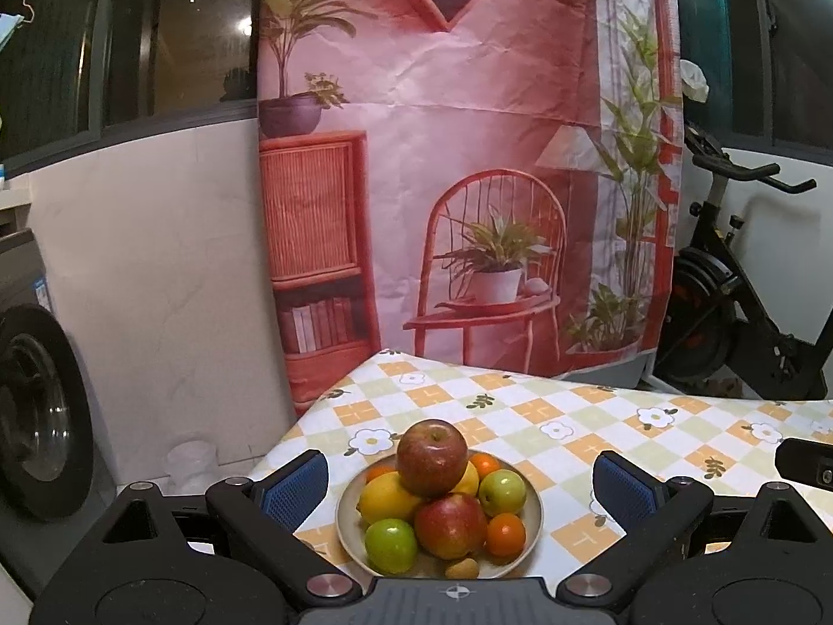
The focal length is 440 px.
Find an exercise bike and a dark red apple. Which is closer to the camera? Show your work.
Exercise bike: pixel (703, 335), depth: about 141.1 cm
Dark red apple: pixel (432, 447), depth: about 35.5 cm
Comparison: 35.5 < 141.1
Closer to the camera: dark red apple
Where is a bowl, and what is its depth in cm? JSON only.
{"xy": [351, 526], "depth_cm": 38.3}
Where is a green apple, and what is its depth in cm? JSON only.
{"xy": [390, 542], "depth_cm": 33.3}
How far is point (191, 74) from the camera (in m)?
0.896
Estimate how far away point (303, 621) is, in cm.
5.2
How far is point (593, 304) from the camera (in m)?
1.275
